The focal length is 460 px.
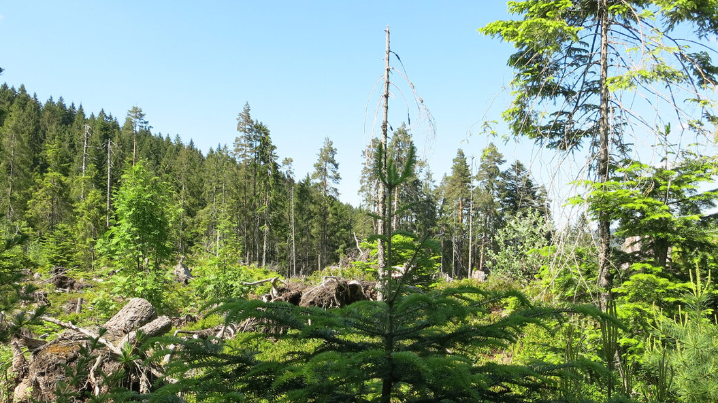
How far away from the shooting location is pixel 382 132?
10351 mm

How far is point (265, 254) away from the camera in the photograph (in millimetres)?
39483

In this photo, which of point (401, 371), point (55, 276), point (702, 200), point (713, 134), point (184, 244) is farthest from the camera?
point (184, 244)

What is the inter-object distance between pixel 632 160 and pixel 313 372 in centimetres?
731

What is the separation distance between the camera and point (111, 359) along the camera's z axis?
748cm

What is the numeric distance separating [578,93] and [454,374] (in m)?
7.77

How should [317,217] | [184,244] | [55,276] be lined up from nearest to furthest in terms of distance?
[55,276] → [184,244] → [317,217]

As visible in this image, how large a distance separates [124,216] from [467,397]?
9731mm

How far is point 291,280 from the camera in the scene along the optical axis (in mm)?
19457

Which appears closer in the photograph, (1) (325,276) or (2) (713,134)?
(2) (713,134)

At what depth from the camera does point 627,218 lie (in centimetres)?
800

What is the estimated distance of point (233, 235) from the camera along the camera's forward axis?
13937 mm

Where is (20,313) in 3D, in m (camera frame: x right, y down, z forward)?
(-2.20, 0.72, 3.10)

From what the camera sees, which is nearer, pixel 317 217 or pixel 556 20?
pixel 556 20

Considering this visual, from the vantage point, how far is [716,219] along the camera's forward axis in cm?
804

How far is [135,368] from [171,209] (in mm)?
4280

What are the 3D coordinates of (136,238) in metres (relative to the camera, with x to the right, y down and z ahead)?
(-4.88, 0.79, 10.31)

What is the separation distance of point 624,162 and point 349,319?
7873 millimetres

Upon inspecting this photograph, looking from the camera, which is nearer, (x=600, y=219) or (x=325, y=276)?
(x=600, y=219)

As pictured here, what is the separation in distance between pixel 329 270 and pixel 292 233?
26424 millimetres

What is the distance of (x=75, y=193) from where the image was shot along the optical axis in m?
41.4

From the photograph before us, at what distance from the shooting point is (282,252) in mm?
54248

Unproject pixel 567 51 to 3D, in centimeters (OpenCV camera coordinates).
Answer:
(382, -274, 823)
